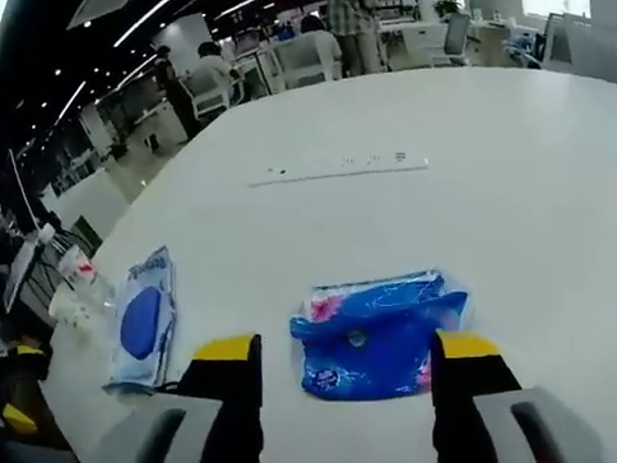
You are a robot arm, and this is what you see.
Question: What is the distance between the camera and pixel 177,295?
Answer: 0.354 metres

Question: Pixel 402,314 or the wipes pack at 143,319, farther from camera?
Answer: The wipes pack at 143,319

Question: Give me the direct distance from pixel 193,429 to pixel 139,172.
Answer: 4.751 metres

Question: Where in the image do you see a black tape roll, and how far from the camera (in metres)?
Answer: Can't see any black tape roll

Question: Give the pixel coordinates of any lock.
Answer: Not in frame

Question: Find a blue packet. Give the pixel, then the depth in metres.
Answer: 372,332, 0.204 metres

